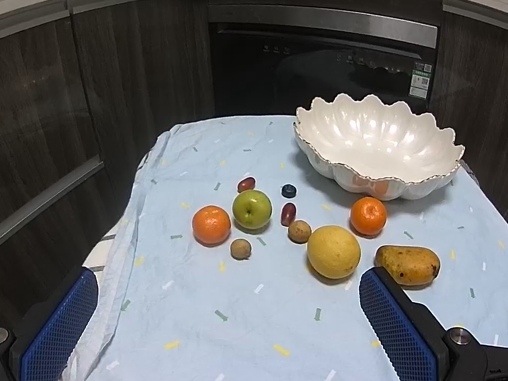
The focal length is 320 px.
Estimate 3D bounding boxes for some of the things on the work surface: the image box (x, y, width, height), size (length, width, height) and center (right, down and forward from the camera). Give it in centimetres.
- yellow round fruit: [307, 225, 54, 54]; [5.4, 4.3, 4.6]; [8.2, 7.0, 32.3] cm
- orange tangerine: [192, 205, 39, 41]; [4.1, 3.3, 3.3]; [-4.7, 4.3, 36.8] cm
- green apple: [232, 190, 40, 40]; [4.2, 3.2, 4.0]; [-0.3, 2.8, 38.3] cm

